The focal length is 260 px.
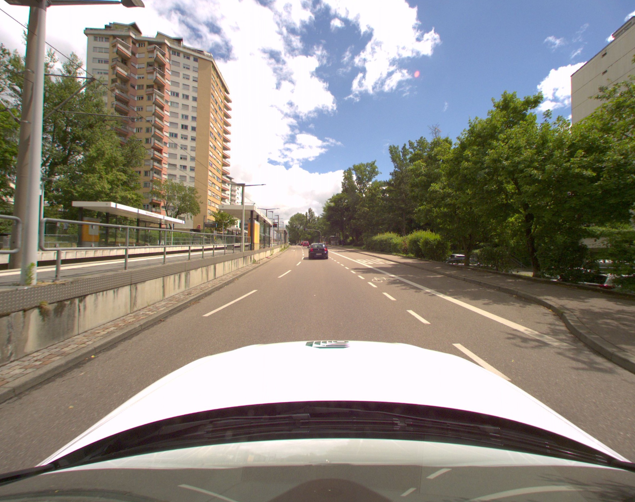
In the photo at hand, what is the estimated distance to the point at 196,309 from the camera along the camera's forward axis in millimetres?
6238

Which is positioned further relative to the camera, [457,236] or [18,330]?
[457,236]

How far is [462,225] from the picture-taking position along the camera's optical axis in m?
13.0

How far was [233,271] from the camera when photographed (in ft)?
42.1

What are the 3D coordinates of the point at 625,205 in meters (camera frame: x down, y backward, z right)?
(-1.23, -7.02, 8.50)

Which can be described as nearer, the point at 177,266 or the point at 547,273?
the point at 177,266

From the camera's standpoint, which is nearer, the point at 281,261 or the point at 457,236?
the point at 457,236

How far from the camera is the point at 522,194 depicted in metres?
8.09

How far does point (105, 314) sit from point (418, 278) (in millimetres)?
9810

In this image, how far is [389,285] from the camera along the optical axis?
9049 mm

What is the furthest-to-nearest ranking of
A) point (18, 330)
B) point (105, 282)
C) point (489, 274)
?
point (489, 274) > point (105, 282) > point (18, 330)

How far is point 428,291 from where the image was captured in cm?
791

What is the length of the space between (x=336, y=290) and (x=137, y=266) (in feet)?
17.8

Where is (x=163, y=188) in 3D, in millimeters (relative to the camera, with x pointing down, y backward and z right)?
(-12906, -55229, -31969)

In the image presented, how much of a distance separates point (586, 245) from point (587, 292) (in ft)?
9.63

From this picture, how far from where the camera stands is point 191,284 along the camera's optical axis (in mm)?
8251

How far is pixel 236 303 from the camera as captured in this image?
677cm

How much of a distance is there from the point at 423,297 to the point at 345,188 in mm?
53114

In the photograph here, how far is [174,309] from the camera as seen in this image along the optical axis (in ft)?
19.9

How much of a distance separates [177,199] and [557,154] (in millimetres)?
64438

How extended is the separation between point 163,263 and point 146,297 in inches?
57.8

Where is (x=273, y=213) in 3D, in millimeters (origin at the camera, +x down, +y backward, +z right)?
(-4195, -30016, -4957)

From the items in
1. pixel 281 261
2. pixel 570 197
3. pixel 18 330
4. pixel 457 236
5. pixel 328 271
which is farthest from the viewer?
pixel 281 261
